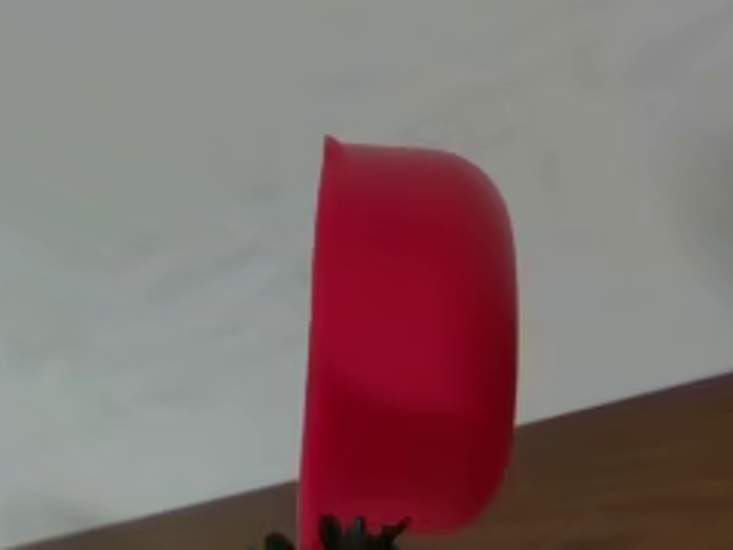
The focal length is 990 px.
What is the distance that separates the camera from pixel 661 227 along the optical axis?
1.133 feet

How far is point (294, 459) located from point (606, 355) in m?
0.193

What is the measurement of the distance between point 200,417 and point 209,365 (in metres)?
0.048

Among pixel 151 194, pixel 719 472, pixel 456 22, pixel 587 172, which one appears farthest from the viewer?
pixel 151 194

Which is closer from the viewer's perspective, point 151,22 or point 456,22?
point 456,22

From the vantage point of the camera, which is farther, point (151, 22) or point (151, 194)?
point (151, 194)

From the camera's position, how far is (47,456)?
60.3 centimetres

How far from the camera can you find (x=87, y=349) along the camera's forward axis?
1.638ft

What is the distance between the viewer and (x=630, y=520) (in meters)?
0.375

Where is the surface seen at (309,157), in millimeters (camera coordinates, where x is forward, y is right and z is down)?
(364, -21, -43)

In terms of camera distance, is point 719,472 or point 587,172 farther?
point 719,472

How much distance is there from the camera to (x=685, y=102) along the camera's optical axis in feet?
1.010

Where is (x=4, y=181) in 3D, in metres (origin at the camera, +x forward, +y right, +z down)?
(0.421, -0.158, -0.041)

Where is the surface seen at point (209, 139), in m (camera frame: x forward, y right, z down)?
(0.371, -0.060, -0.051)

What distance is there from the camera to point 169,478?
1.903ft

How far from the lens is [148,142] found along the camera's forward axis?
38.1 cm

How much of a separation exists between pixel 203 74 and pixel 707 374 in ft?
0.731

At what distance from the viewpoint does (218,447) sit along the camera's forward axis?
537 millimetres

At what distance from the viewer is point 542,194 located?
34.9 centimetres

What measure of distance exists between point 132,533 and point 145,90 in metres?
0.355

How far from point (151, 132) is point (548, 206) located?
151 mm

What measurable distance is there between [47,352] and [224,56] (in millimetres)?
239

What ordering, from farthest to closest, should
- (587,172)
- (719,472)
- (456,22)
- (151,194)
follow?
(151,194) → (719,472) → (587,172) → (456,22)
